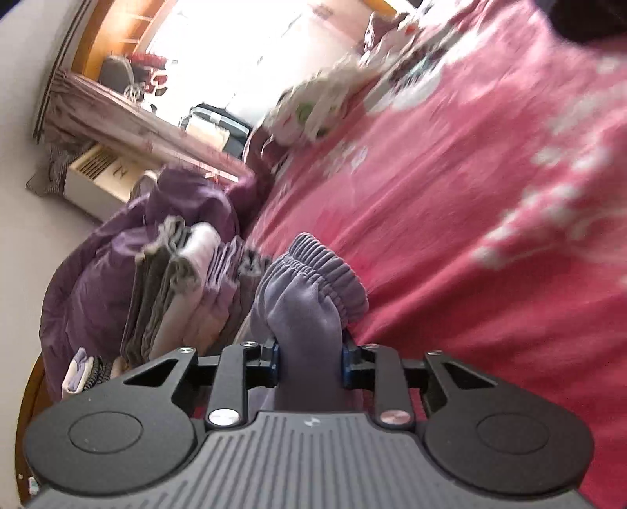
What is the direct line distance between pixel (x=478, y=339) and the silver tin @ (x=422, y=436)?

not in the image

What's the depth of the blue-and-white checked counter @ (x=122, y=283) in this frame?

can't see any blue-and-white checked counter

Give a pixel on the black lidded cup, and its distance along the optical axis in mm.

black lidded cup not found

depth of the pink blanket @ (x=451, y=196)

179 mm

